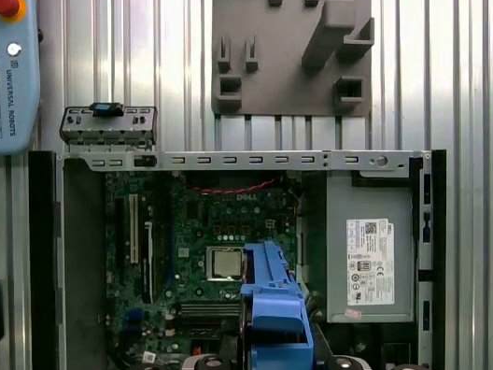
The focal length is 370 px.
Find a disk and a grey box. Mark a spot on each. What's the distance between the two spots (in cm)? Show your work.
Disk: at (275, 325), depth ≈ 12.5 cm
Grey box: at (371, 242), depth ≈ 33.1 cm
Offset in the image plane ≈ 10.0 cm
Depth offset = 33.1 - 12.5 = 20.6 cm
Straight-line distance = √(offset in the image plane² + depth offset²) = √(10.0² + 20.6²) = 22.9 cm
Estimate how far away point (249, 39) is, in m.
0.469
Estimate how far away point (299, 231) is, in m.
0.475
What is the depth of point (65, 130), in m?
0.348
